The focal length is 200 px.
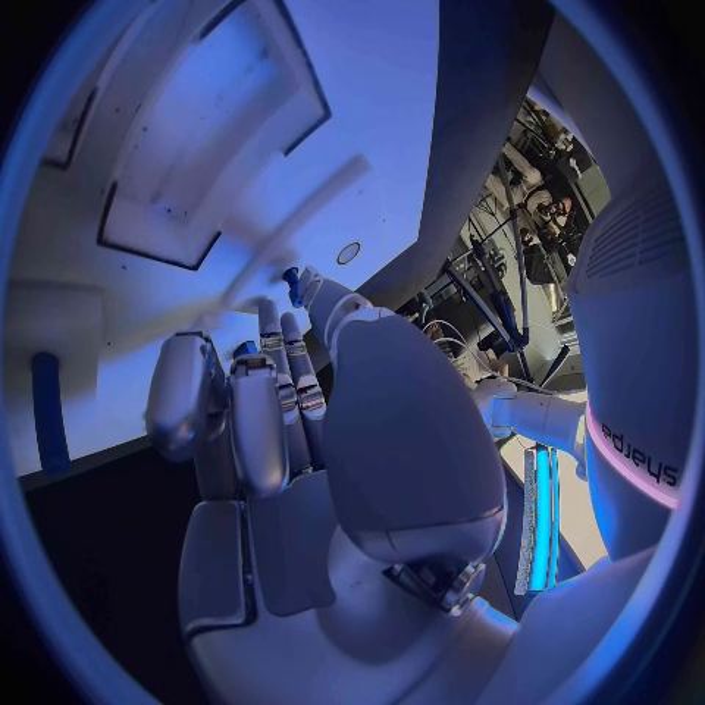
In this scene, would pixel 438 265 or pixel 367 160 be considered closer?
pixel 367 160

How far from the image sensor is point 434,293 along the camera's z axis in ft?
4.288

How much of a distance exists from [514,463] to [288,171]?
9.262ft

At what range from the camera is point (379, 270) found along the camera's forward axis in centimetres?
25.7

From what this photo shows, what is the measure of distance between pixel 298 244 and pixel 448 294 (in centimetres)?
147.2

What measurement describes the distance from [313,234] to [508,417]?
1.695 feet

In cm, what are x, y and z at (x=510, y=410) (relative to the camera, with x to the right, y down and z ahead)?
(39.0, 11.1, 37.0)

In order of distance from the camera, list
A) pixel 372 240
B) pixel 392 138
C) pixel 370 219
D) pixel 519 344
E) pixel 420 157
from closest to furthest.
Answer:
pixel 392 138, pixel 420 157, pixel 370 219, pixel 372 240, pixel 519 344

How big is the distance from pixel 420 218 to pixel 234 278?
19.1cm

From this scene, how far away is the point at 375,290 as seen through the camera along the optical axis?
0.320 metres

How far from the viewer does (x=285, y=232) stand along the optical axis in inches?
3.91

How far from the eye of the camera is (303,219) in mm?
98

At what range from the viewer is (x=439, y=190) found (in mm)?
160

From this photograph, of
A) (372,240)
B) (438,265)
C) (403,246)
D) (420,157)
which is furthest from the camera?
(438,265)

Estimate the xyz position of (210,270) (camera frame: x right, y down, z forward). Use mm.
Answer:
(-74, -36, 90)

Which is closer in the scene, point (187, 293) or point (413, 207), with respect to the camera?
point (187, 293)

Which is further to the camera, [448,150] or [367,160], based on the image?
[448,150]

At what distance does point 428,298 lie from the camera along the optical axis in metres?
1.265

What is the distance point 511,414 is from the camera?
36.7cm

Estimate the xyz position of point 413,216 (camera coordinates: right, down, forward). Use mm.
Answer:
(67, -110, 176)

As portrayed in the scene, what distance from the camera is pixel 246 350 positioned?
0.170 m

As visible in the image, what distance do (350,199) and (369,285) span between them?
182 mm

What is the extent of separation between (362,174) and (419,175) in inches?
2.38
